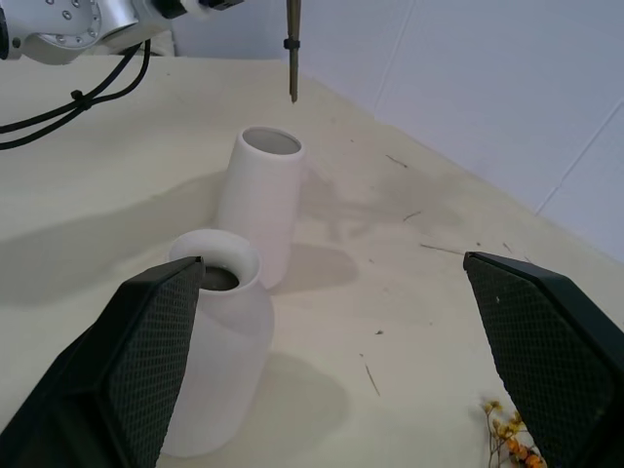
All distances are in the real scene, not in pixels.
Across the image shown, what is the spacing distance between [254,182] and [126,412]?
0.242 metres

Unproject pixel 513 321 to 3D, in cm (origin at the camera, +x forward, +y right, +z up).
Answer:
(8.0, 4.3, -1.8)

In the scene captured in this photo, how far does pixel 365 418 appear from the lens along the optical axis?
0.904 ft

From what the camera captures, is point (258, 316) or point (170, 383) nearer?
point (170, 383)

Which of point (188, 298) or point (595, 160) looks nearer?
point (188, 298)

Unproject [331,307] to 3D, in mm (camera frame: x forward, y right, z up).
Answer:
(353, 23, -68)

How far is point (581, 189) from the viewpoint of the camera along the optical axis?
0.586m

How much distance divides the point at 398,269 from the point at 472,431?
175 millimetres

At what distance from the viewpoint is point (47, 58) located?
257mm

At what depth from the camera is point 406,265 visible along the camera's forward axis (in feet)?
1.407

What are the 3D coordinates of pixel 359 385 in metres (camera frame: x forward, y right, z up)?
(0.296, 0.041, -0.118)

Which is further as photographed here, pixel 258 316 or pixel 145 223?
pixel 145 223

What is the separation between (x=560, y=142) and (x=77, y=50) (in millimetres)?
636

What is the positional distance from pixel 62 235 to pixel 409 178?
474mm

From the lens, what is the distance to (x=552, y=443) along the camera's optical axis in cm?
6.8

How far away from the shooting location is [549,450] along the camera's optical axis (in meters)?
0.068

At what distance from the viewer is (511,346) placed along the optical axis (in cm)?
8.1

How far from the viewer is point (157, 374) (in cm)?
7.2

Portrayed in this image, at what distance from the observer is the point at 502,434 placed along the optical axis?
11.46 inches

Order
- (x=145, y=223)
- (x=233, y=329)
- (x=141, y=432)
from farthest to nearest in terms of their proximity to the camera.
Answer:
(x=145, y=223), (x=233, y=329), (x=141, y=432)

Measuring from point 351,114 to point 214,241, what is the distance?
2.078ft

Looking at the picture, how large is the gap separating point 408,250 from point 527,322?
15.26 inches

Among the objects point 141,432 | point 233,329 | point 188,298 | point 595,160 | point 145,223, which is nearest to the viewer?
point 141,432
